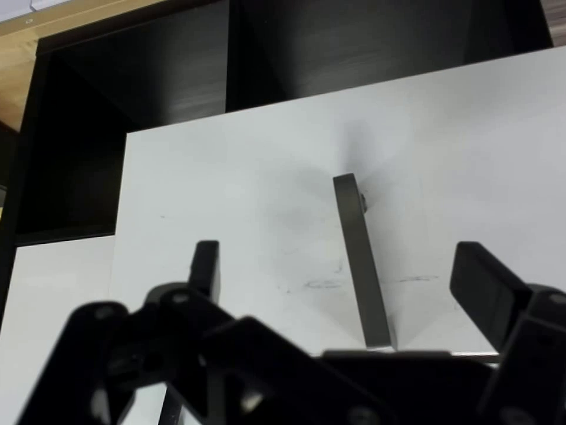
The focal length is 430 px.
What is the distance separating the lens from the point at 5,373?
54.7cm

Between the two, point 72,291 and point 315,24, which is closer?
point 72,291

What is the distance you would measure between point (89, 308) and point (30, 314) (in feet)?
1.854

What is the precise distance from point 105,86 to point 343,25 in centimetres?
46.1

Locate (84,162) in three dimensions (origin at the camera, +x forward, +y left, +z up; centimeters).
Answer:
(77.2, 36.4, 9.2)

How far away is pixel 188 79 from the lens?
818mm

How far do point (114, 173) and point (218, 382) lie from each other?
0.828 meters

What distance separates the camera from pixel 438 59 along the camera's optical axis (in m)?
0.801

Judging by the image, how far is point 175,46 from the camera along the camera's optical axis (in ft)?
2.416

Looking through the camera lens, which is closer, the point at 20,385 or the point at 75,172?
the point at 20,385

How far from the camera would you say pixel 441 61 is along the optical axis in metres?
0.805

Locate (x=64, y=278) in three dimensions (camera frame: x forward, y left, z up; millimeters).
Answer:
(575, 299, -90)

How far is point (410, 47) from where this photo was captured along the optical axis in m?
0.765

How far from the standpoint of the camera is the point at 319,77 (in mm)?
828

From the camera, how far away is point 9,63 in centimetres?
80.2

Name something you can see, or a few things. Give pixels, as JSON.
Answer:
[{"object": "handle", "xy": [362, 266]}]

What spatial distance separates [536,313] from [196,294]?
8.8 centimetres
